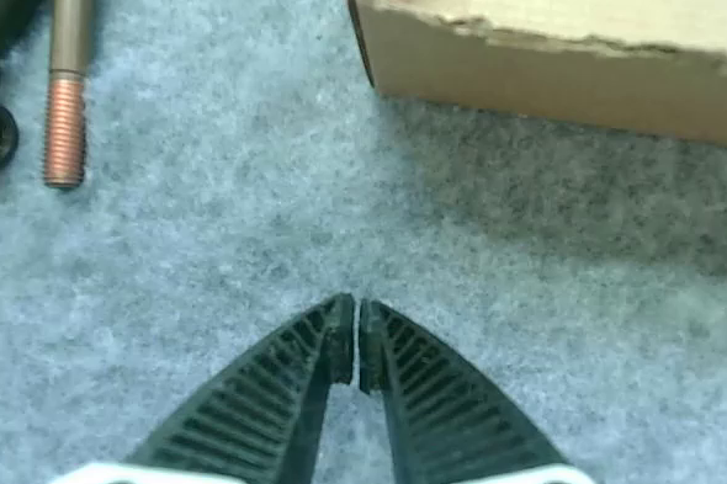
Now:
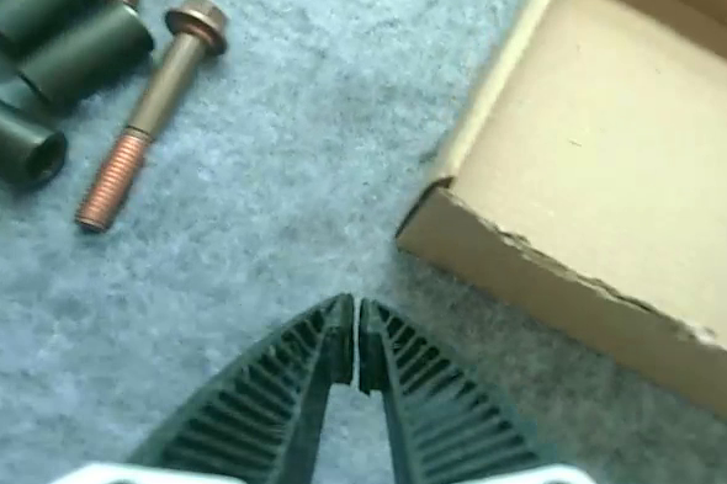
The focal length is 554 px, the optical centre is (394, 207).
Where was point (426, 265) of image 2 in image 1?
[418, 104]
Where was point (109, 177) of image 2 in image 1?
[58, 130]
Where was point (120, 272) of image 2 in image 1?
[110, 220]
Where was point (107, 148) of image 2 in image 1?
[45, 101]
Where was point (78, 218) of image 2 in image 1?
[47, 181]
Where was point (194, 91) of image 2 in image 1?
[107, 9]
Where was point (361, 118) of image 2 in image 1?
out of view
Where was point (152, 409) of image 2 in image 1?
[189, 337]
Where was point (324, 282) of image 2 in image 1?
[314, 161]
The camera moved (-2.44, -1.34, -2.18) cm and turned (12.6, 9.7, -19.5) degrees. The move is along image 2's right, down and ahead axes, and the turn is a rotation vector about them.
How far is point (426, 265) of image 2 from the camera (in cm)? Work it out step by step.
Same point in image 1: (418, 104)
Lens distortion: small
Corrected for the turn = (418, 104) rotated by (-12.6, -9.7, 19.5) degrees = (338, 223)
Disparity in x = 338 − 426 = -88 px
Pixels from centre = 338 − 394 = -56 px
Depth = (focal length × move right − pixels from centre × move ahead) / disparity = (554 × (-2.44) − (-56) × (-2.18)) / (-88) = (-1351.76 − 122.08) / (-88) = -1473.84 / (-88) = 16.7 cm
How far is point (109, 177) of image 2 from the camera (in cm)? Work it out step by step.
Same point in image 1: (58, 130)
Lens distortion: small
Corrected for the turn = (58, 130) rotated by (-12.6, -9.7, 19.5) degrees = (-41, 114)
Disparity in x = -41 − 109 = -150 px
Pixels from centre = -41 − 394 = -435 px
Depth = (focal length × move right − pixels from centre × move ahead) / disparity = (554 × (-2.44) − (-435) × (-2.18)) / (-150) = (-1351.76 − 948.3) / (-150) = -2300.06 / (-150) = 15.3 cm
